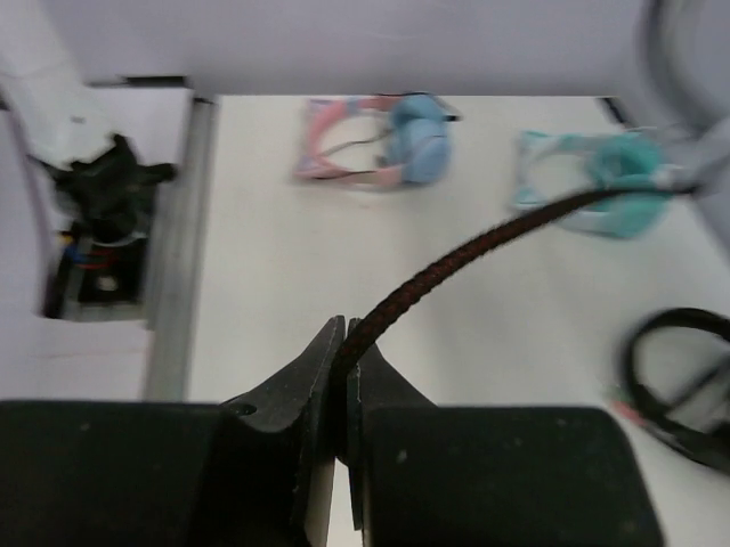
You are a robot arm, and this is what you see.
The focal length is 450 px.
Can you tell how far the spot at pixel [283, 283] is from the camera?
Its depth is about 526 mm.
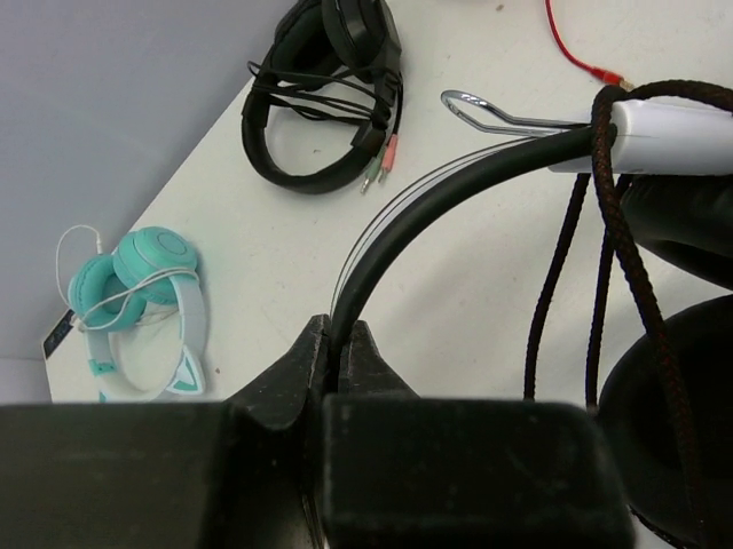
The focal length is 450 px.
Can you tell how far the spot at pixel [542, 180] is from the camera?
Its depth is about 326 mm.
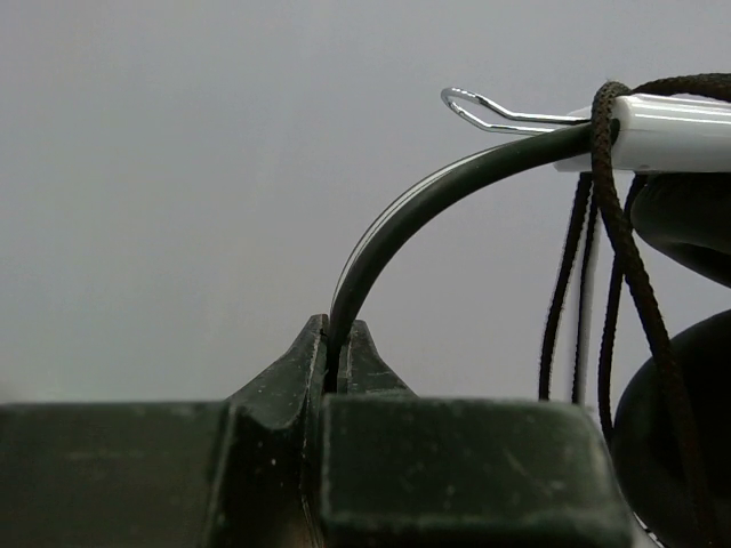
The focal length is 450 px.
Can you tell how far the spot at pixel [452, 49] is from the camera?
Its depth is about 499 mm.
